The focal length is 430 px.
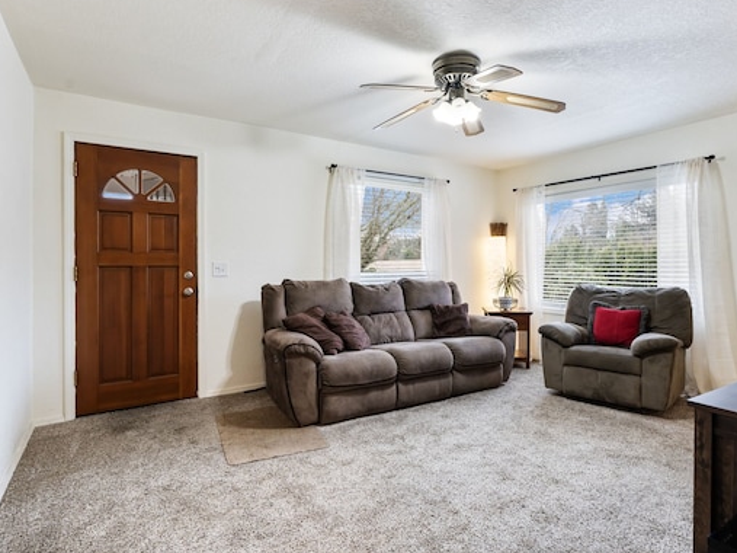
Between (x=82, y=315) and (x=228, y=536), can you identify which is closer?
(x=228, y=536)

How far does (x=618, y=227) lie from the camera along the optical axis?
4297mm

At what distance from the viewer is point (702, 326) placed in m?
3.58

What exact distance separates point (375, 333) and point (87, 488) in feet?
7.85

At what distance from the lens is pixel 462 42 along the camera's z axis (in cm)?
242

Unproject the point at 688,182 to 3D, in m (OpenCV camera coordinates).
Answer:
(2.87, -0.84, 3.66)

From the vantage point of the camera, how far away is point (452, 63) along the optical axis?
99.9 inches

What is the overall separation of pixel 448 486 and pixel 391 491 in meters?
0.30

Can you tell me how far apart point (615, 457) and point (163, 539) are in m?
2.42

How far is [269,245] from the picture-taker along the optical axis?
4191mm

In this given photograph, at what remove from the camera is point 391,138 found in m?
4.37

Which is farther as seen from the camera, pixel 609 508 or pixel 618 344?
pixel 618 344

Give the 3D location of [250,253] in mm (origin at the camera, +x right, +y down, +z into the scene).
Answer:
(-1089, -217, 4106)

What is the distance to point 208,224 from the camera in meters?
3.90

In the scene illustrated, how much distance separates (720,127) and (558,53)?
2.12m

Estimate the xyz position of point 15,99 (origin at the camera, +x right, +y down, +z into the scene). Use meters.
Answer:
(-2.13, -1.07, 2.72)

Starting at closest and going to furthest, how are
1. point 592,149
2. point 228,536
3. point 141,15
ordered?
point 228,536 < point 141,15 < point 592,149

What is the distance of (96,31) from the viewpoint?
8.07 feet

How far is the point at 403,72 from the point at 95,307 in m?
2.92

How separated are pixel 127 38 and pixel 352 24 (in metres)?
1.32

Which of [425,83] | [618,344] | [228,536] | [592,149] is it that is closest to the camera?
[228,536]

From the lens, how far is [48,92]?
332 cm

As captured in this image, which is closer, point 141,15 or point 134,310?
point 141,15
